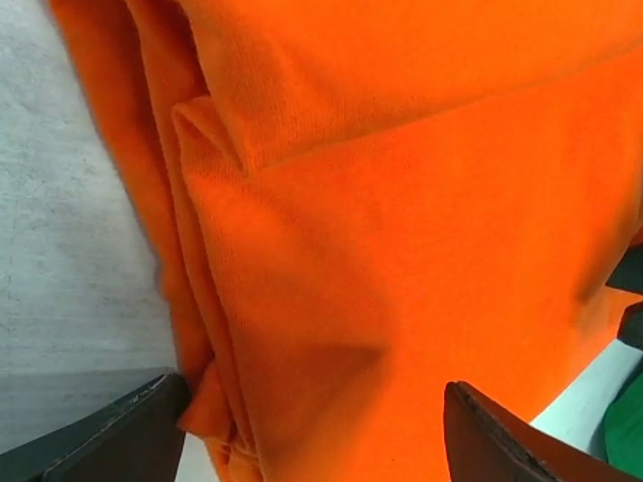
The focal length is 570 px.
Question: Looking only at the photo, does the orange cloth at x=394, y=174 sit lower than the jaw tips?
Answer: no

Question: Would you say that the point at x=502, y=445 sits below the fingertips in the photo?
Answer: yes

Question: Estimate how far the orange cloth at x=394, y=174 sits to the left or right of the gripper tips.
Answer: 2.0 cm to the right

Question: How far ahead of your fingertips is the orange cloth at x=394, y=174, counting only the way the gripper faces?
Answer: ~3.7 cm

